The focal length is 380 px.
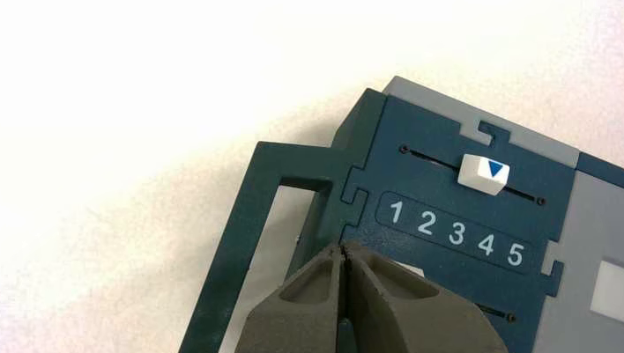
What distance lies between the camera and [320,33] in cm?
26.9

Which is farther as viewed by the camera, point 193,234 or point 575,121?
point 575,121

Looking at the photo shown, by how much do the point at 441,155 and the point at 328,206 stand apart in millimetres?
57

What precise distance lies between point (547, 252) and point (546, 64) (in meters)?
0.179

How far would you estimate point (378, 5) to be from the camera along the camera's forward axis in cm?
27.7

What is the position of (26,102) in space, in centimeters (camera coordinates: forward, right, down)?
(23.9, -17.7, -4.6)

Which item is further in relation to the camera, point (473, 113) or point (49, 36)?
point (49, 36)

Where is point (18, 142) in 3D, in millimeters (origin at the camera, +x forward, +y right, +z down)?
(235, -179, -21)

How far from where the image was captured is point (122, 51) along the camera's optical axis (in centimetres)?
25.1

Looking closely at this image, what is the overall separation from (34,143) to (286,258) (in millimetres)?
171

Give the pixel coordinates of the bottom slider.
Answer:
(411, 268)

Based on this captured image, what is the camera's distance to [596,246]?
0.176 metres

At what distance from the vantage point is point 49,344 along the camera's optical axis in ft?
0.721

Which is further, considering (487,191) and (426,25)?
(426,25)

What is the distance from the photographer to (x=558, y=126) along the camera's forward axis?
11.06 inches

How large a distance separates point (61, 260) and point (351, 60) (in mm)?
225

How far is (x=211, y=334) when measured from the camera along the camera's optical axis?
148 millimetres

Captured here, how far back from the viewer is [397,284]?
0.096 m
